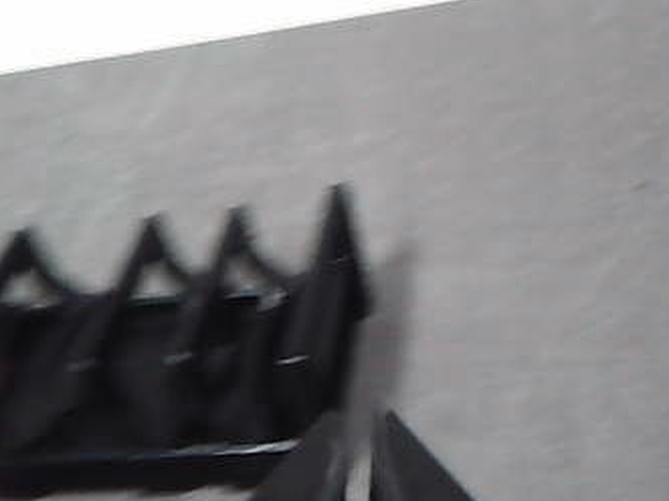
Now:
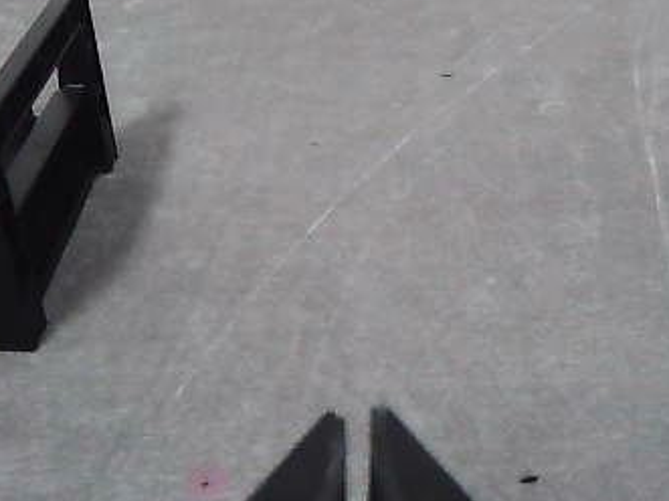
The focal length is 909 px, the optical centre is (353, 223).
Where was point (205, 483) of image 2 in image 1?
out of view
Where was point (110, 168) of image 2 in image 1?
[367, 314]
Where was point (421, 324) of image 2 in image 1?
[641, 451]
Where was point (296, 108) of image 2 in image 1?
[510, 236]
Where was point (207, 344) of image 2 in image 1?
[469, 477]
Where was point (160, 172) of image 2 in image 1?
[408, 313]
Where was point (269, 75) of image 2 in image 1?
[484, 203]
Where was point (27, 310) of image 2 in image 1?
hidden
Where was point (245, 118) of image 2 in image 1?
[469, 251]
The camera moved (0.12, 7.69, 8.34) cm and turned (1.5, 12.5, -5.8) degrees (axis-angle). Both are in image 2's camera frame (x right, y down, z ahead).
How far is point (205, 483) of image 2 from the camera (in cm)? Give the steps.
Same point in image 1: out of view, so can't triangulate
Depth by eye ≈ 25.0 cm
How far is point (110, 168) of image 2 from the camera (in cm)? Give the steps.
Same point in image 1: (367, 314)
Lens distortion: small
Without the rotation = (367, 314) rotated by (-1.5, -12.5, 5.8) degrees = (155, 331)
Shift in y = 331 - 168 = 163 px
Pixels from centre = 331 - 223 = 108 px
Depth = (focal length · move down - pixels from centre · move ahead) / shift = (909 · 7.69 - 108 · 8.34) / 163 = (6990.21 - 900.72) / 163 = 6089.49 / 163 = 37.4 cm
